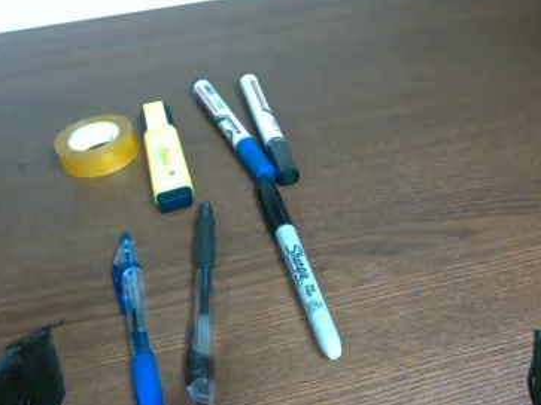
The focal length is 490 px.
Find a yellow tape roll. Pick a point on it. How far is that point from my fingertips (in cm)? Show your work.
Where the fingertips would meet: at (298, 358), depth ≈ 9.5 cm
Yellow tape roll: at (97, 145), depth ≈ 36.4 cm
Forward = object depth - fingertip depth = 36.4 - 9.5 = 26.9 cm
Right of the fingertips ≈ -15.2 cm
Down from the fingertips ≈ -6.2 cm
Distance = √(forward² + right² + down²) = √(26.9² + (-15.2)² + (-6.2)²) = 31.5 cm
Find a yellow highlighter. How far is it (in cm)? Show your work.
Position in the image: (173, 191)
Edges: (147, 160), (182, 151)
Apparent size = √((182 - 147)² + (160 - 151)²) = 36 px
Physical size ≈ 2.5 cm
Depth = focal length × physical size / apparent size = 490 × 2.5 / 36 = 34.0 cm
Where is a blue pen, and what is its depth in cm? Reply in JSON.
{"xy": [127, 270], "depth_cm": 27.7}
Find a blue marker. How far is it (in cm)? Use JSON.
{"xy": [249, 152], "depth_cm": 34.4}
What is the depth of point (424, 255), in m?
0.289
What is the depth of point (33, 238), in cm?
31.0
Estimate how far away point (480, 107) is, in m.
0.397
